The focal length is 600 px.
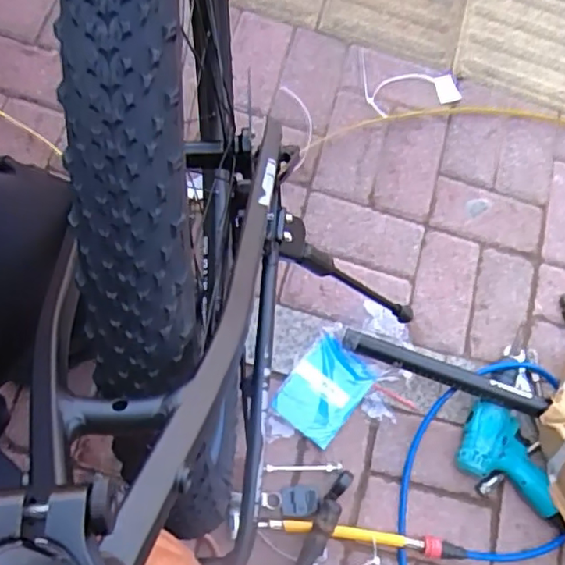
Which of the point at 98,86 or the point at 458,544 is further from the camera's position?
the point at 458,544

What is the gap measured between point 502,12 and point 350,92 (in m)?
0.311

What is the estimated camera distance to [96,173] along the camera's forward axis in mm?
257

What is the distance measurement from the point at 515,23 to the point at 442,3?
0.133 metres

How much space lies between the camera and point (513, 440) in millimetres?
855

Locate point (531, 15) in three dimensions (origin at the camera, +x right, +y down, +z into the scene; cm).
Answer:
(43.5, -46.6, 104.7)

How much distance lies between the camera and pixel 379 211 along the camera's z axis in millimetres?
969

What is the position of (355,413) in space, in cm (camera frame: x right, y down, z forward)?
(10.8, 19.5, 88.8)

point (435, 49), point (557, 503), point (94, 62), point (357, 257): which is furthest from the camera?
point (435, 49)

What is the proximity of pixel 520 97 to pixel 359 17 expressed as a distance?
12.27 inches

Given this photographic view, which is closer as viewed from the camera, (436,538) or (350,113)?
(436,538)

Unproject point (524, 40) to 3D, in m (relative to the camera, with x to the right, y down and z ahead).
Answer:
(0.422, -0.422, 1.046)

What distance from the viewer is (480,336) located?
0.932 meters

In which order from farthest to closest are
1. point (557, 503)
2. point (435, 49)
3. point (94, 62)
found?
1. point (435, 49)
2. point (557, 503)
3. point (94, 62)

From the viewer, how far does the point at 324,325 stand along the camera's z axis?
914mm

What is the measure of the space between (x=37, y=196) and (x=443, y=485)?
2.313 feet

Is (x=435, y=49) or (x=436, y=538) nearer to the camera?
(x=436, y=538)

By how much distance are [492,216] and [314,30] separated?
446 mm

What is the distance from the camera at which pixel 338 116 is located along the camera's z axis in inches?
39.93

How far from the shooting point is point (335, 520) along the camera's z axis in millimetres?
800

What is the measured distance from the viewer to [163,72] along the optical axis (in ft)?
0.850

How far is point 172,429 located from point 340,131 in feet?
2.760

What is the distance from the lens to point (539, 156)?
1.013m
